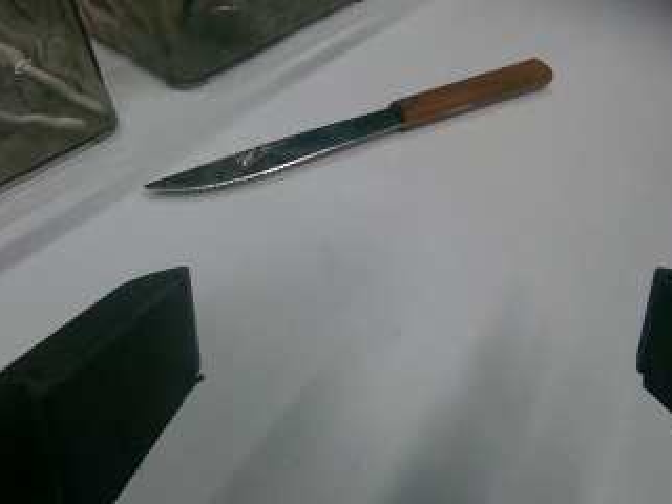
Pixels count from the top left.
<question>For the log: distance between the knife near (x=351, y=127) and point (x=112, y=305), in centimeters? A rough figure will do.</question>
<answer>15 cm.</answer>
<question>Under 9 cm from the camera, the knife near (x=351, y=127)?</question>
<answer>No.</answer>
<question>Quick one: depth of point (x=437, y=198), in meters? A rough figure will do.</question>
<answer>0.18 m.</answer>
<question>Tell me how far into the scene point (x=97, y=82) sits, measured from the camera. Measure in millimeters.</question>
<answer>177 mm.</answer>
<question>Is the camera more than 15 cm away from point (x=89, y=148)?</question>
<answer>Yes.</answer>
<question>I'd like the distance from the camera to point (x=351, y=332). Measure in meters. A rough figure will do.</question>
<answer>0.15 m.</answer>
